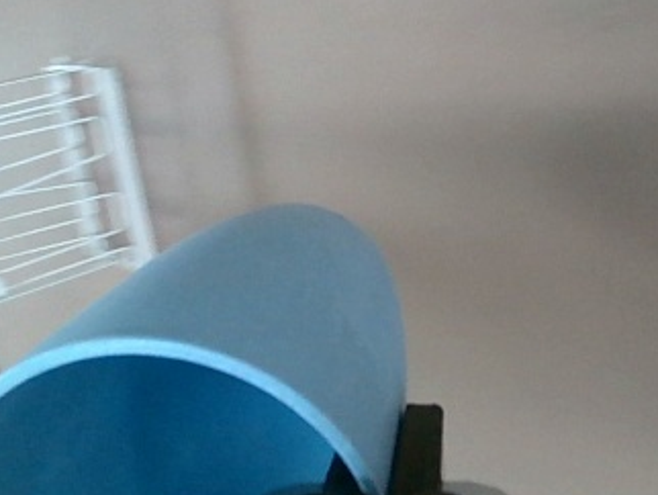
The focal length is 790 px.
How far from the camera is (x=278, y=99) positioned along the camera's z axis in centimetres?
64.8

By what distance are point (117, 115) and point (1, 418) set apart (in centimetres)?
74.6

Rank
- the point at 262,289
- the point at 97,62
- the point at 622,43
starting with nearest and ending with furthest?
the point at 262,289 < the point at 622,43 < the point at 97,62

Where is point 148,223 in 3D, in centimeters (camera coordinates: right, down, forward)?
(-19.3, -2.8, 90.0)

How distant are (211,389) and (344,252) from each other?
56 millimetres

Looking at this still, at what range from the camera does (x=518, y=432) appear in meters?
0.570

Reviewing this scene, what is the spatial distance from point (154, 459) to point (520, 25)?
345 mm

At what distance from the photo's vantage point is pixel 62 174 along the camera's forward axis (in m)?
1.005

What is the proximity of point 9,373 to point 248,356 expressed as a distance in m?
0.039

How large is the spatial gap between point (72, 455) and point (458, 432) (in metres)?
0.474

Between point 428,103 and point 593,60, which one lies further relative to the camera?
point 428,103

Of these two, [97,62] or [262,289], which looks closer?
[262,289]

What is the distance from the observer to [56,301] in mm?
1189

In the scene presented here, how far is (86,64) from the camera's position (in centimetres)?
88.2

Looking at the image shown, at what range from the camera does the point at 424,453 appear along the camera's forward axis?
142 millimetres

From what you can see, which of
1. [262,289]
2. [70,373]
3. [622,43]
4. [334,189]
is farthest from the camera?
[334,189]

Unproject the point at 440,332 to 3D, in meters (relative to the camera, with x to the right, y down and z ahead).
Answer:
(0.084, 0.063, 0.596)

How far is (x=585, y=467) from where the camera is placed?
533 mm

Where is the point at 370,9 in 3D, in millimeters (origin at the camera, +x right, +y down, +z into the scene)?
(29, -165, 536)

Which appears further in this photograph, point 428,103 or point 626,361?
point 428,103

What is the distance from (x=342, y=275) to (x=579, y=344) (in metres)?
0.369

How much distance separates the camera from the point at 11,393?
0.512 feet

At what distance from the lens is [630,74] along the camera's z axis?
0.405 m
